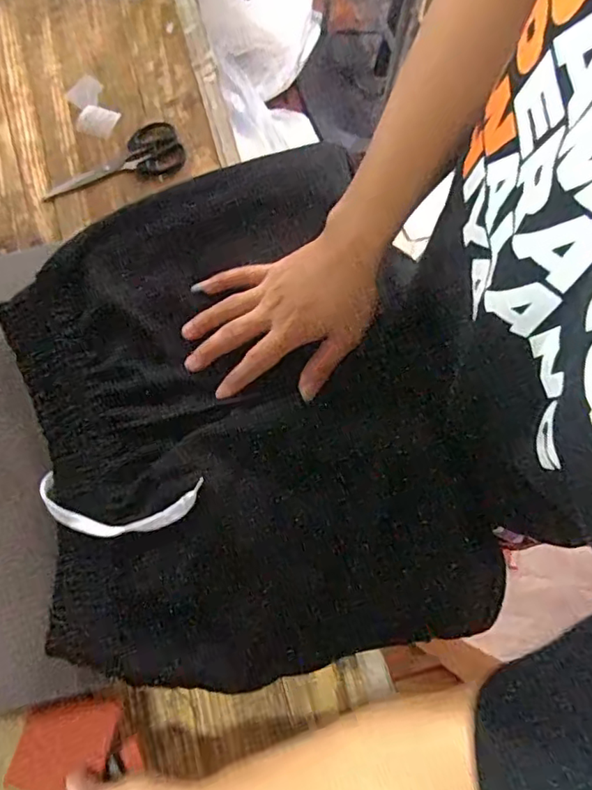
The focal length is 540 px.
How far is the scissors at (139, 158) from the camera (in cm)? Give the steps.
Opposite edges: (43, 200), (179, 138)
Actual size across the view ≈ 18.4 cm
Size in pixels = √((179 - 43)² + (200 - 138)²) = 149 px
Depth = focal length × actual size / size in pixels = 540 × 18.4 / 149 = 66.7 cm
